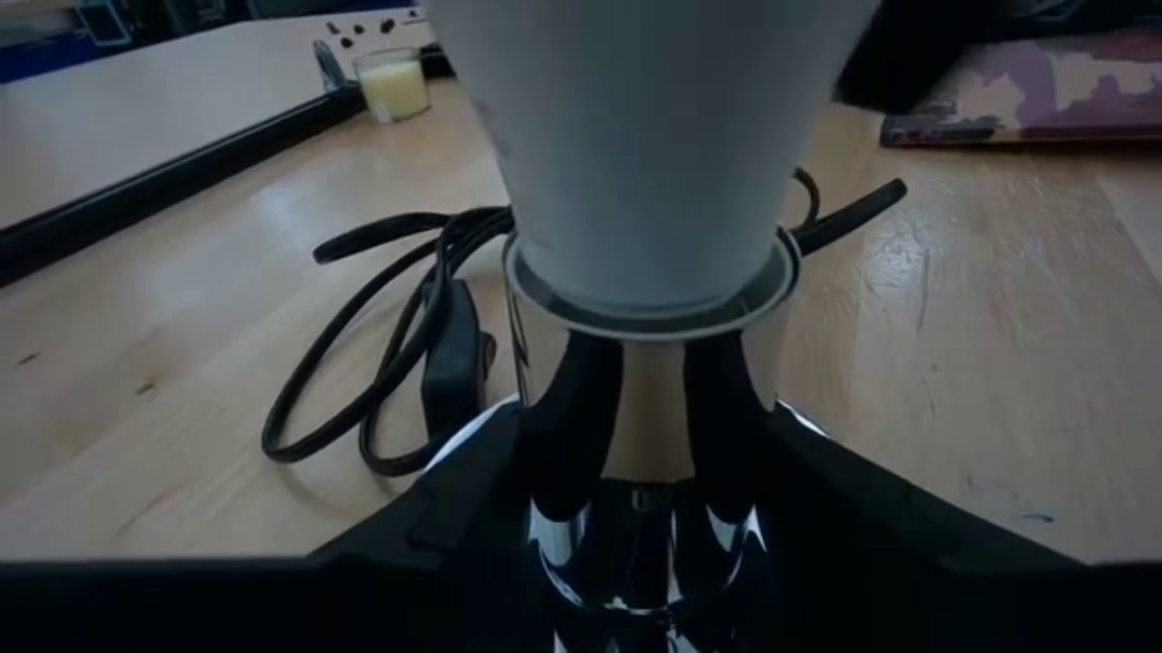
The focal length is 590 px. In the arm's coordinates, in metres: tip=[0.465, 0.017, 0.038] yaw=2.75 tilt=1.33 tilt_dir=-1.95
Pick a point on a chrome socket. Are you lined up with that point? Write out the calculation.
Chrome socket: at (640, 427)
Where the gripper would land, going straight down: (644, 561)
Error right in the picture: about -0.001 m
Error up in the picture: about -0.021 m (measured parallel to the ground, though from here the point appears above the landing spot)
Picture right, in the arm's axes = (cos(yaw), sin(yaw)) = (cos(2.75), sin(2.75)) = (-0.924, 0.382)
Picture up, in the arm's axes = (-sin(yaw), cos(yaw)) = (-0.382, -0.924)
Move = error right * picture right + error up * picture up = -0.001 * (-0.924, 0.382) + (-0.021) * (-0.382, -0.924) = (0.009, 0.019) m
New position = tip + move = (0.465, 0.017) + (0.009, 0.019) = (0.474, 0.036) m
Length of the move = sqrt(0.009^2 + 0.019^2) = 0.021 m
Lined up (within 0.02 m)? 0.021 >= 0.02, so no
